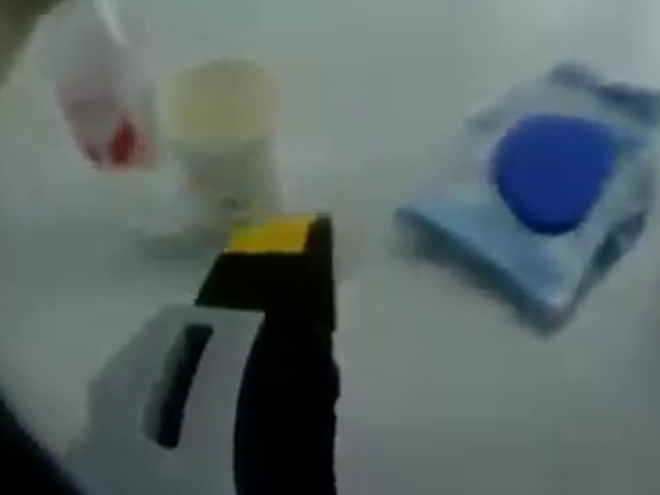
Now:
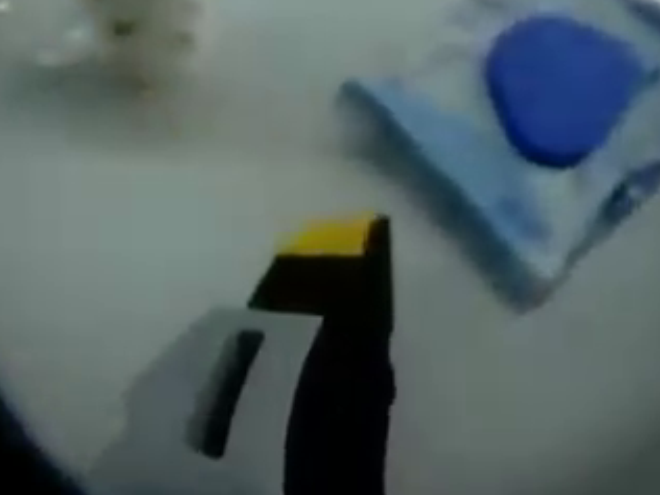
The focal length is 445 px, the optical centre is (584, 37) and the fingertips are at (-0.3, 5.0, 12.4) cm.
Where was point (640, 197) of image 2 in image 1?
[626, 243]
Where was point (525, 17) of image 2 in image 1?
[515, 123]
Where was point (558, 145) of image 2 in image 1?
[557, 216]
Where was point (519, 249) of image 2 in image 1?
[538, 294]
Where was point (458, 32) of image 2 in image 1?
[466, 151]
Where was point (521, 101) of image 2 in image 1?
[524, 189]
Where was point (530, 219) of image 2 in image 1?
[544, 272]
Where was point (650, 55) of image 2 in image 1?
[621, 129]
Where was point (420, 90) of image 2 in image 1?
[449, 199]
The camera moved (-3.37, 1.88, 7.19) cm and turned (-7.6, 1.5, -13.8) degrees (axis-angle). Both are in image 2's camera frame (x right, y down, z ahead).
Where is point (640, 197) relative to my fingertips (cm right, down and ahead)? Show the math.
Match in image 1: (626, 243)
Lens distortion: large, but it mostly cancels out here
With the camera's turn undone = (626, 243) rotated by (7.6, -1.5, 13.8) degrees = (572, 178)
Shift in x = 572 - 640 = -68 px
Pixels from centre = 572 - 584 = -12 px
Depth = (focal length * move right - pixels from centre * move ahead) / shift = (445 * (-3.37) - (-12) * 7.19) / (-68) = (-1499.65 - (-86.28)) / (-68) = -1413.37 / (-68) = 20.8 cm
Right of the camera ~ 2.7 cm
Down from the camera ~ 7.8 cm
Offset = (right, down, depth) - fingertips = (2.7, 7.8, 20.8) - (-0.3, 5.0, 12.4) = (3.0, 2.8, 8.4) cm
Between the fingers? no
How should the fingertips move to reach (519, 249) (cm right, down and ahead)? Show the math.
Match in image 1: (538, 294)
Lens distortion: too large to triangulate
Depth by eye ~ 14.6 cm
Right of the camera ~ -2.4 cm
Down from the camera ~ 7.6 cm
Offset = (right, down, depth) - fingertips = (-2.4, 7.6, 14.6) - (-0.3, 5.0, 12.4) = (-2.1, 2.6, 2.2) cm
Between the fingers? no
